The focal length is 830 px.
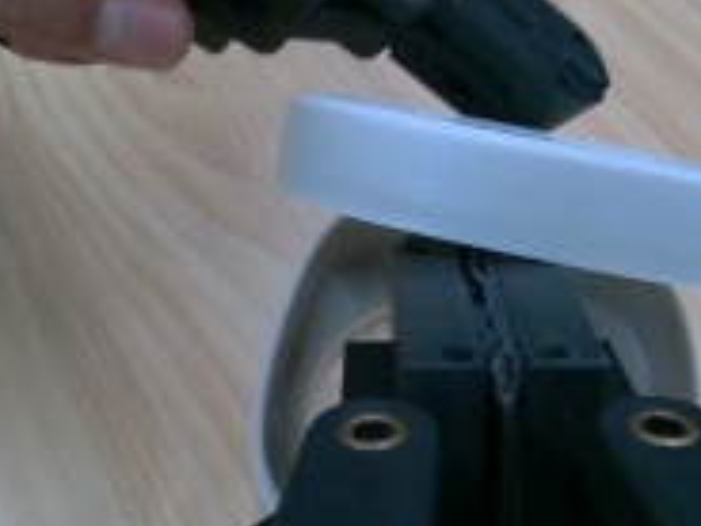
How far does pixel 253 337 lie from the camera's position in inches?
10.31

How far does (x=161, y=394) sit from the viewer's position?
0.249 metres

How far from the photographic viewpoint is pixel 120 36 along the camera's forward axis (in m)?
0.143

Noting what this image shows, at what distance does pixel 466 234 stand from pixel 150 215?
0.668ft

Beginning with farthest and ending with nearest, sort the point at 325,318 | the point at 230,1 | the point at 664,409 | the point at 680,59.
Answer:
the point at 680,59 → the point at 325,318 → the point at 230,1 → the point at 664,409

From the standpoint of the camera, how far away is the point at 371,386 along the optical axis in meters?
0.089

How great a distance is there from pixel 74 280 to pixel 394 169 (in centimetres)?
19.2

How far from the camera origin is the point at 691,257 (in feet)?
0.317

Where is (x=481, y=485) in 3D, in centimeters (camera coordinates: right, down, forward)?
(1.3, 2.1, 8.0)

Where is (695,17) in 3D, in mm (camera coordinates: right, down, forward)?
(162, -115, 376)

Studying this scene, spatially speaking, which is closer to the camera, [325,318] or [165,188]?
[325,318]

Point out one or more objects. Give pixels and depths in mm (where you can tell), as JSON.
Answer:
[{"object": "lid", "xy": [558, 192], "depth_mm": 96}, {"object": "tub", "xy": [295, 352]}]

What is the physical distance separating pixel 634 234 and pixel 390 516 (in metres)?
0.051

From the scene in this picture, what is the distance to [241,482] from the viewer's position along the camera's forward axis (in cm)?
23.5

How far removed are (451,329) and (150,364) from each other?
185 mm

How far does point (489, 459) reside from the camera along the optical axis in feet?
0.264

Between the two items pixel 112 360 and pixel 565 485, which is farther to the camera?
pixel 112 360

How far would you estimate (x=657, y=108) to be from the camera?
1.103 feet
